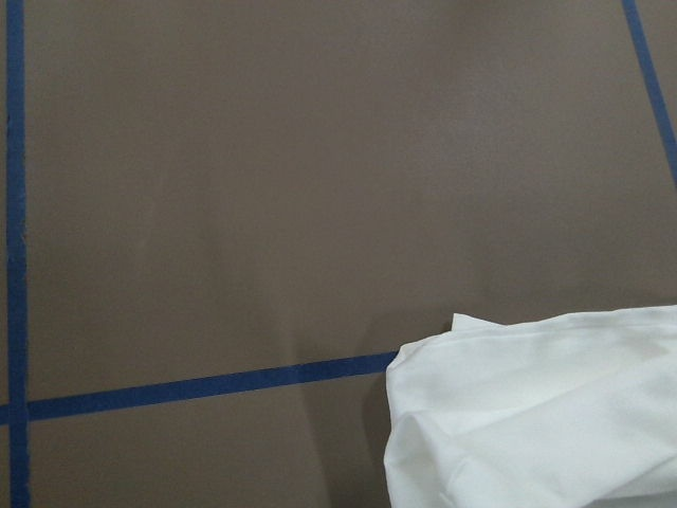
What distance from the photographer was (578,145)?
0.309 metres

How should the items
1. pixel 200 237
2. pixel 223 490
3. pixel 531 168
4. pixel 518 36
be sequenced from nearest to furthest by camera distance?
pixel 223 490
pixel 200 237
pixel 531 168
pixel 518 36

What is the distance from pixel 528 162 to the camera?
0.303m

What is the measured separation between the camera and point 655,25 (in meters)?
0.336

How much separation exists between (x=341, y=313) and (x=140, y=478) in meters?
0.133

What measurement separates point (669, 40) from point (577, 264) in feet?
0.588

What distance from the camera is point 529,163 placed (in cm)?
30.3

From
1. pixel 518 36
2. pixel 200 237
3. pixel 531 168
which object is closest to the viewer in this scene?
pixel 200 237

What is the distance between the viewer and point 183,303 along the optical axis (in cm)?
26.9

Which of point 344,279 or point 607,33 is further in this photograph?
point 607,33

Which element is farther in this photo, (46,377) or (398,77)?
(398,77)

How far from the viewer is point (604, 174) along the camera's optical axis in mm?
307

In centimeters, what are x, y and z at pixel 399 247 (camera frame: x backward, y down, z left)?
(-28.4, -0.6, -3.5)

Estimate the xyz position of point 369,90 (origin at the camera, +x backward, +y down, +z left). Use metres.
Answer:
(-0.306, -0.103, -0.019)

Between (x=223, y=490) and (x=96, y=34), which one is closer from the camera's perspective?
(x=223, y=490)

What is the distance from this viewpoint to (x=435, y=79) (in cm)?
31.0

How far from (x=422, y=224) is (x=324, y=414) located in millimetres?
120

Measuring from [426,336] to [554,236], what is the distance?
0.100 m

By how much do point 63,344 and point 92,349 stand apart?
0.015 metres

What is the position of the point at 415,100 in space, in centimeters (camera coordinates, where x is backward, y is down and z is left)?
(-30.6, -9.8, -4.7)

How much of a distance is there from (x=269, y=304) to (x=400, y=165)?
11.3cm

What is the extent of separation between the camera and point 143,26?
30.0 centimetres

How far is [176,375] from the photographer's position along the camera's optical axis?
0.261 meters
